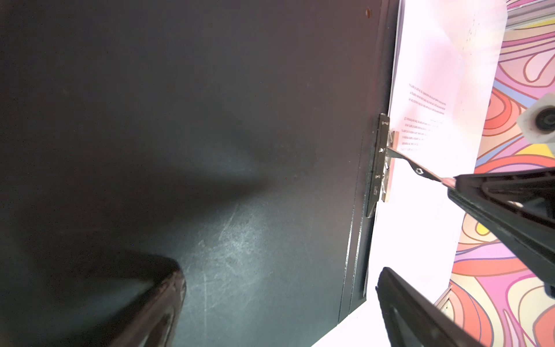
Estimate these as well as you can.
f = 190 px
Of point <473, 66> and point <158, 134>, the lower depth value goes to point <158, 134>.
Of point <310, 221> and point <125, 294>, the lower depth value goes to point <125, 294>.
Of point <241, 44> and point <76, 203>, the lower depth value goes to point <76, 203>.
Along the camera's viewing axis, point <145, 250> is 83 mm out.
